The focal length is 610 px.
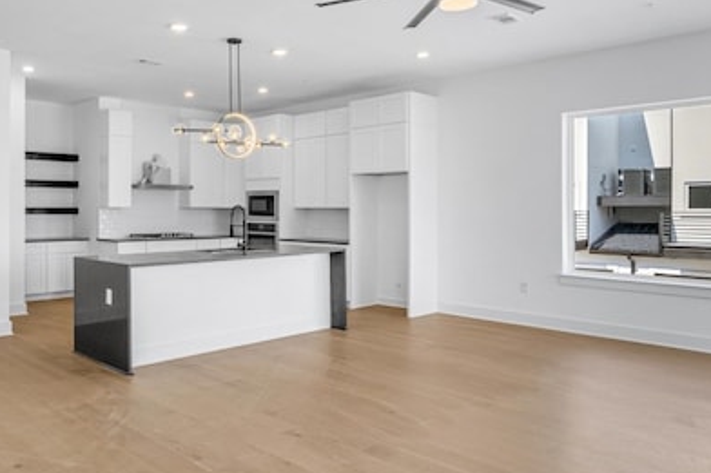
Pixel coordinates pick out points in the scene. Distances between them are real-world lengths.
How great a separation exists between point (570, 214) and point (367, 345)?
273cm

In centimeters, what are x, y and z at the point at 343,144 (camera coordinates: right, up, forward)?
(-18, 124, 803)

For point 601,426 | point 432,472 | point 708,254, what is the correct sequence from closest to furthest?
1. point 432,472
2. point 601,426
3. point 708,254

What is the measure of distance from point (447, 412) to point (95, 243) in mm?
5865

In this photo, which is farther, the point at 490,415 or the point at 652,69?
the point at 652,69

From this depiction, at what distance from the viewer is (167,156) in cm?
906

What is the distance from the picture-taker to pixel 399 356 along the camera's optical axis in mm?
5454

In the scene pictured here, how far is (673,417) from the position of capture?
13.5ft

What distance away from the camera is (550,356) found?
5.63 metres

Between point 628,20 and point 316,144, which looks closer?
point 628,20

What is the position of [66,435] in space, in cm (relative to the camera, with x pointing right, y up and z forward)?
(-163, -112, 327)

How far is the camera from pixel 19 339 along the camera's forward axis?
5.53 m

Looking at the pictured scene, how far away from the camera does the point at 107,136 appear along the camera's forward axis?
7833 mm

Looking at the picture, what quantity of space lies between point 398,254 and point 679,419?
441 cm

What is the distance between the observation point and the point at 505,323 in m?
7.13

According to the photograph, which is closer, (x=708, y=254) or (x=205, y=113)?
(x=708, y=254)

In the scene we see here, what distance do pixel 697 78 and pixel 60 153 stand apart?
7.84 meters

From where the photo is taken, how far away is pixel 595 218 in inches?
278

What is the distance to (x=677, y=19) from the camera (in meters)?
5.38

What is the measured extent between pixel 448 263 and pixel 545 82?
2.34 metres

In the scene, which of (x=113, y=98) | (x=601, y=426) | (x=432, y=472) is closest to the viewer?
(x=432, y=472)

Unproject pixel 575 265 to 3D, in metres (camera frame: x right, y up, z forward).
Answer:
(2.32, -0.29, 6.94)

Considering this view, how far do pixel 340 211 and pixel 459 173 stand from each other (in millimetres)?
1901
